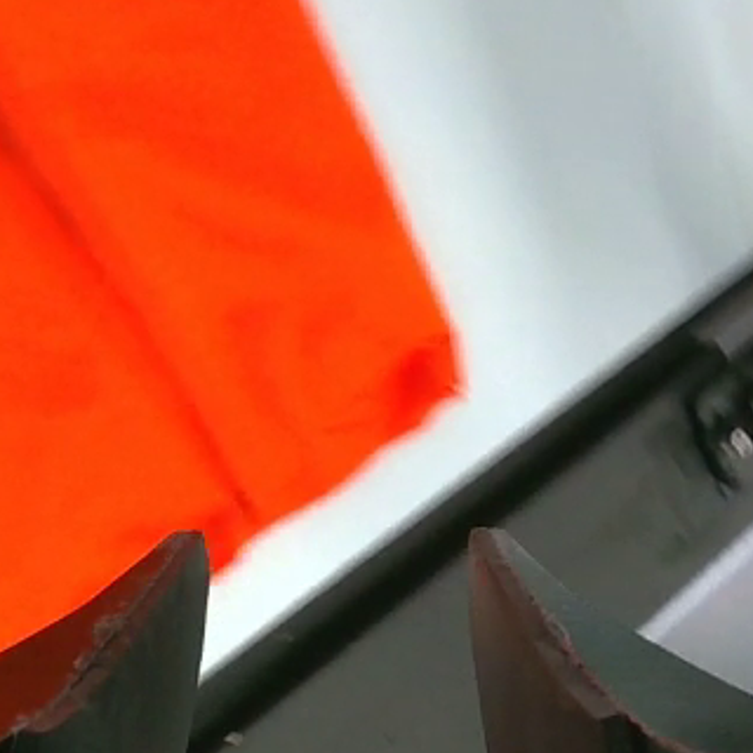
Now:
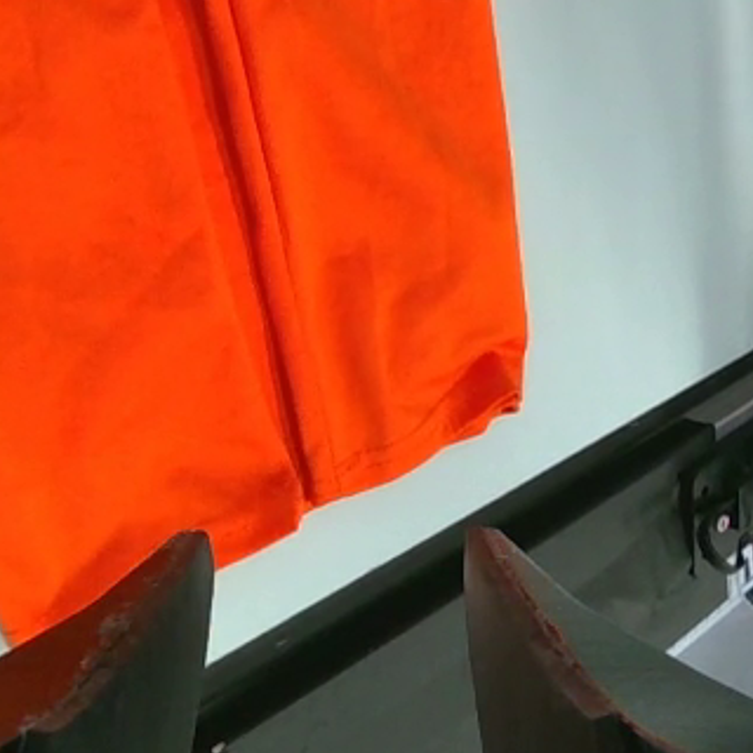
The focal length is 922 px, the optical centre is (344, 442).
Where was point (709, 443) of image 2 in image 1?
[716, 360]
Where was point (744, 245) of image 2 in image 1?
[713, 158]
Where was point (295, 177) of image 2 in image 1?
[157, 266]
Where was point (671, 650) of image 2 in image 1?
[716, 567]
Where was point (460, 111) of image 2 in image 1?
[315, 150]
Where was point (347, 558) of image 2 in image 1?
[316, 561]
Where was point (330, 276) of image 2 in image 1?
[221, 336]
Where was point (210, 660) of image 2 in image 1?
[205, 669]
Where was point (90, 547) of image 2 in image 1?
[61, 608]
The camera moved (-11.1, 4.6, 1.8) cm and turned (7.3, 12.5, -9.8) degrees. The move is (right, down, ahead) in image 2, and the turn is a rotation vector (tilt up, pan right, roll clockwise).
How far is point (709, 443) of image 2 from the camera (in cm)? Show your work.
In image 1: (716, 360)
Lens distortion: small
With the camera's turn undone = (716, 360) rotated by (-7.3, -12.5, 9.8) degrees = (497, 523)
Disparity in x = 497 - 709 = -212 px
Pixels from centre = 497 - 344 = 153 px
Depth = (focal length · move right - pixels from centre · move ahead) / disparity = (922 · (-11.1) - 153 · 1.8) / (-212) = (-10234.2 - 275.4) / (-212) = -10509.6 / (-212) = 49.6 cm
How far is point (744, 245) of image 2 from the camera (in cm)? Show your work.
In image 1: (713, 158)
Lens distortion: small
With the camera's turn undone = (713, 158) rotated by (-7.3, -12.5, 9.8) degrees = (518, 340)
Disparity in x = 518 - 744 = -226 px
Pixels from centre = 518 - 344 = 174 px
Depth = (focal length · move right - pixels from centre · move ahead) / disparity = (922 · (-11.1) - 174 · 1.8) / (-226) = (-10234.2 - 313.2) / (-226) = -10547.4 / (-226) = 46.7 cm
